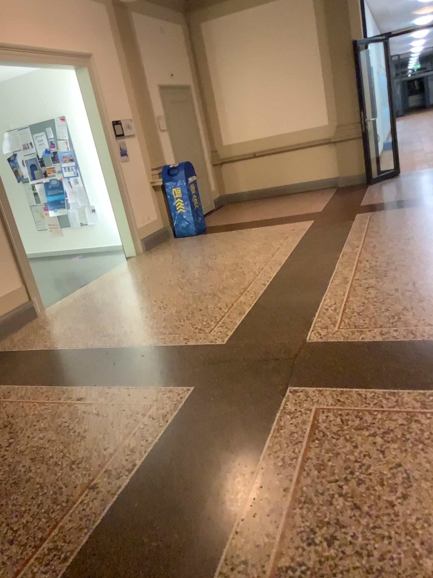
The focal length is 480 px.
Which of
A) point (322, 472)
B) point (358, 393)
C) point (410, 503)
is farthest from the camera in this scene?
point (358, 393)

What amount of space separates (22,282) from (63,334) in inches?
37.2

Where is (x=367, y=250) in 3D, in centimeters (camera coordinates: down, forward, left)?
(-31, 462, -147)

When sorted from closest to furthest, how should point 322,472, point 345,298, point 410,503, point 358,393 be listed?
point 410,503
point 322,472
point 358,393
point 345,298

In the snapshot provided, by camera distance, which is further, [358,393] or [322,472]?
[358,393]

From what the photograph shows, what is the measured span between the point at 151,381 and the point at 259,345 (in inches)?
29.2

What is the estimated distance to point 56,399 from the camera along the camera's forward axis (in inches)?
119

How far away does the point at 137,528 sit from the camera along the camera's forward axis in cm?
185

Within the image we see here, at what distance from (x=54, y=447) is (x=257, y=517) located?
1.24m

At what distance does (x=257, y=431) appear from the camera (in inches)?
90.0

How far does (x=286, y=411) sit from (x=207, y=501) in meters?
0.65

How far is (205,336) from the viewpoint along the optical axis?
3502 millimetres

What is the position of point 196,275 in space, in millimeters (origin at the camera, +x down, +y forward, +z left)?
(-75, 4961, 200)

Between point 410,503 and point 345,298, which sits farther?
point 345,298

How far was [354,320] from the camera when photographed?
3.20 metres

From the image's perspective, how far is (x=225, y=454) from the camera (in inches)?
85.4

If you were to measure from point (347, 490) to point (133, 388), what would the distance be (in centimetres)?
154

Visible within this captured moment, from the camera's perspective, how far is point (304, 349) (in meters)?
2.96

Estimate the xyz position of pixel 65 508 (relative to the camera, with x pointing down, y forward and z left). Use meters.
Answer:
(0.97, 2.06, 0.65)

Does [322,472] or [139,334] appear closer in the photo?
[322,472]

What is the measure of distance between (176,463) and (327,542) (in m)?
0.79

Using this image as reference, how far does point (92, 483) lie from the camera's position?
2176mm

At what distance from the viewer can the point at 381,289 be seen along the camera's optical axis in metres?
3.63
